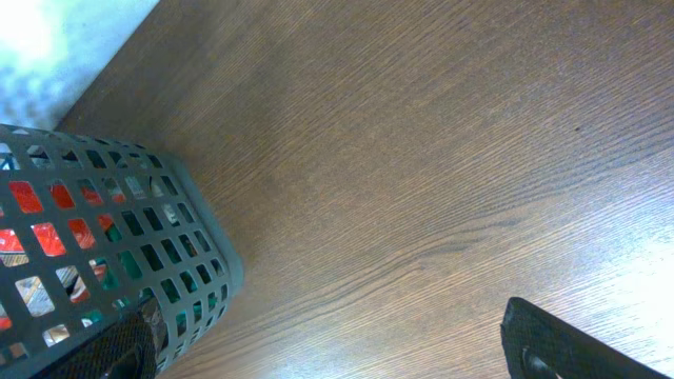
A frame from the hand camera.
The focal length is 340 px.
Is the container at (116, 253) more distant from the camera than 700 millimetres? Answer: Nope
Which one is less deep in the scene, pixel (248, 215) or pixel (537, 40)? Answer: Pixel (537, 40)
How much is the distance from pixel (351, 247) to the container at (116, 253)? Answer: Around 216 millimetres
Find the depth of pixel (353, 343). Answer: Around 375 millimetres
